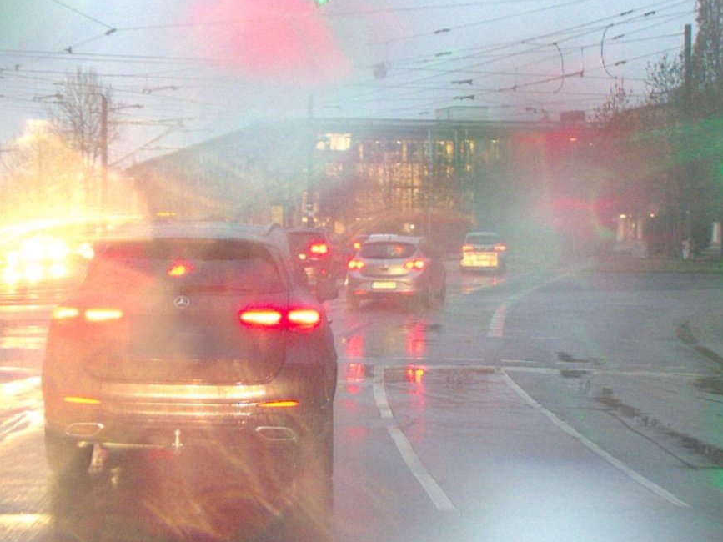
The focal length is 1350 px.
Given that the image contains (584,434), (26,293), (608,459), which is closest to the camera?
(26,293)

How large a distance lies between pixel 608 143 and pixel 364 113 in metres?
57.5

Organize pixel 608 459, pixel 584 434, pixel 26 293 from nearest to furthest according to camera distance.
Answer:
pixel 26 293
pixel 608 459
pixel 584 434

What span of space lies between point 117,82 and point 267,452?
2.17 metres

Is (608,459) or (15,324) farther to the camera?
(608,459)

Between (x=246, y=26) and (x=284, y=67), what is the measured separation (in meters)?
0.32

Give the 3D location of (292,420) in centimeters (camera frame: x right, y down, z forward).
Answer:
(-39, 80, 755)

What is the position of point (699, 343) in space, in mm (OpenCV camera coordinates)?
(5283, 1093, 22001)

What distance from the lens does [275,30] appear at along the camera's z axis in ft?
24.8

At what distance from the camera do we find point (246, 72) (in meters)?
7.64

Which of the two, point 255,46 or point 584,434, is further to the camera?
point 584,434

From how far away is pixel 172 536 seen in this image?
7.52m

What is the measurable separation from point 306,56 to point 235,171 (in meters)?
0.74

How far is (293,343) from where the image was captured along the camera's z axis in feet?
25.2

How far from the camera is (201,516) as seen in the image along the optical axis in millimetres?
7556

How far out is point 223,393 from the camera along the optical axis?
7.61m

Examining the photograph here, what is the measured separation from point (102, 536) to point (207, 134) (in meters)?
2.24

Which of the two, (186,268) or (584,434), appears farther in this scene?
(584,434)

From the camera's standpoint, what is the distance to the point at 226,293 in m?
7.63

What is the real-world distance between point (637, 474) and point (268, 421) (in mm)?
2955

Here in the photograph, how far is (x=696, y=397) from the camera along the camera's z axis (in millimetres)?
14182

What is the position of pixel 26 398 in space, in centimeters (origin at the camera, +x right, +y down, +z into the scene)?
(-189, 69, 748)

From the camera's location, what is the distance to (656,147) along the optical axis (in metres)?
59.7
